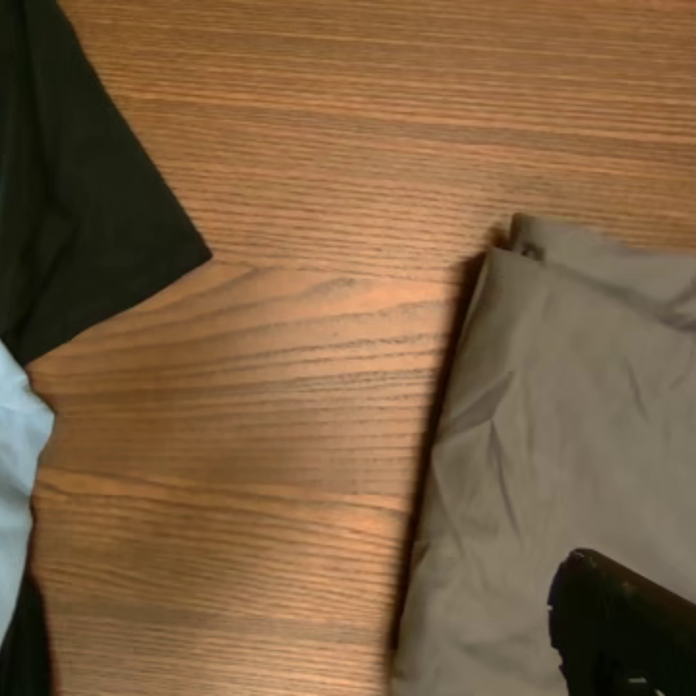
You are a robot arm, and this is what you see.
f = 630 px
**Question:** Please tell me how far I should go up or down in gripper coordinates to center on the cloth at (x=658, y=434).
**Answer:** Down by 0.113 m.

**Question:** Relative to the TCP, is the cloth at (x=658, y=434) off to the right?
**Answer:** Yes.

